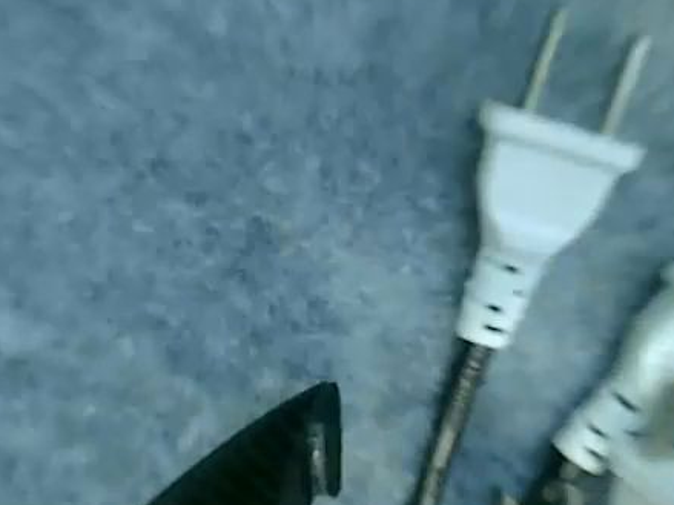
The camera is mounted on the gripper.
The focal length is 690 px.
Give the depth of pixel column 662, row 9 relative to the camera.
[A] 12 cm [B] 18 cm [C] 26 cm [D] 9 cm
A
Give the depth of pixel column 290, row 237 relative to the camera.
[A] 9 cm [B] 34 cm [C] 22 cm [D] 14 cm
D
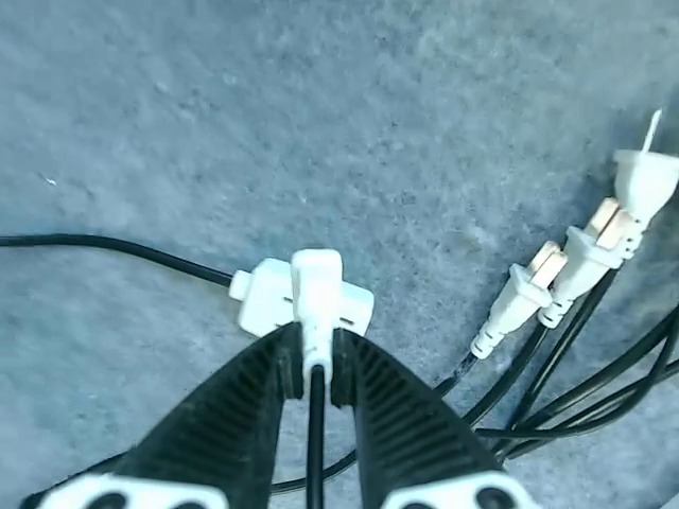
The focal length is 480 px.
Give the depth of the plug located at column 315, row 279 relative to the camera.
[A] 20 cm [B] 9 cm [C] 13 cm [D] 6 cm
C
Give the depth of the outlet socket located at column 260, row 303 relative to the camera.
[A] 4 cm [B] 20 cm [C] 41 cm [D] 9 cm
B
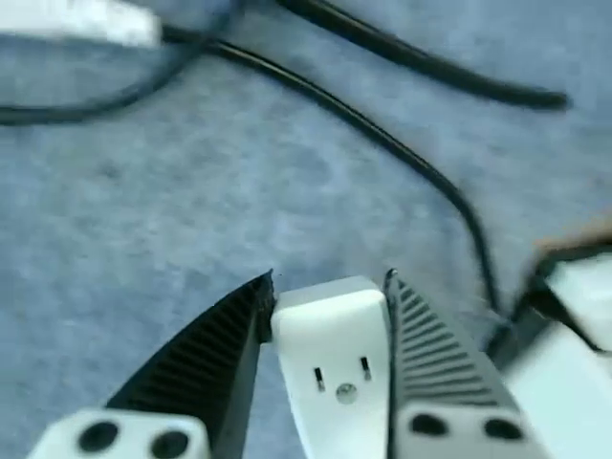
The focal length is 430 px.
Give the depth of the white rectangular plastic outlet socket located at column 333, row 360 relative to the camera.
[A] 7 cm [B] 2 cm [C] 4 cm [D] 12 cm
D
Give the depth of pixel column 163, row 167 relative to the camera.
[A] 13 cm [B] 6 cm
A
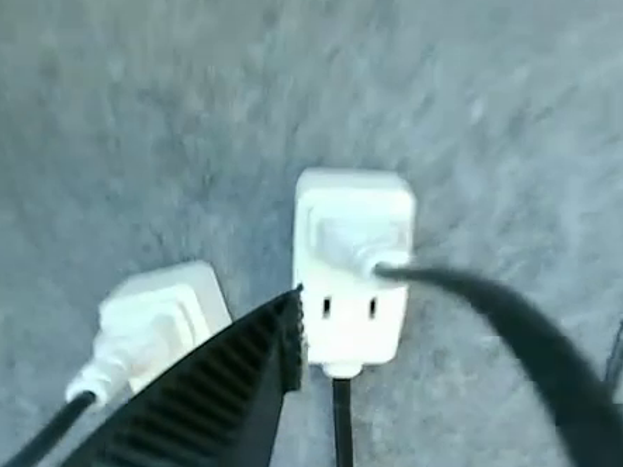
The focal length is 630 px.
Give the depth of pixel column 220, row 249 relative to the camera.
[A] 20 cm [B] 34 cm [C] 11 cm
A
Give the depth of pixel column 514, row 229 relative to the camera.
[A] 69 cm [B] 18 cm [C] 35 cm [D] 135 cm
B
